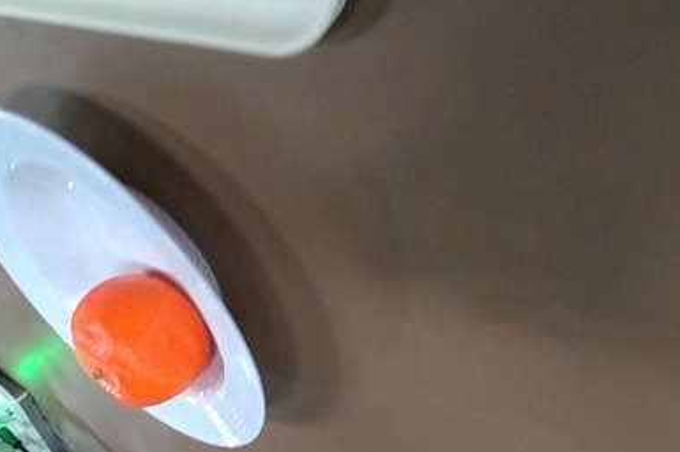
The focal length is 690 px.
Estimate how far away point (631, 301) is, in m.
0.20
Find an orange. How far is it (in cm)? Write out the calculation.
Position in the image: (140, 336)
Opposite edges: (92, 289), (189, 386)
Span in the image = sqrt((189 - 92)^2 + (386 - 289)^2) = 137 px
Physical span ≈ 7.1 cm
Distance = focal length * physical span / span in the image = 690 * 7.1 / 137 = 35.8 cm
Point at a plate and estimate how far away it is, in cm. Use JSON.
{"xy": [62, 225], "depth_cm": 38.1}
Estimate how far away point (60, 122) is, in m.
0.34
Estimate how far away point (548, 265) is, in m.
0.21
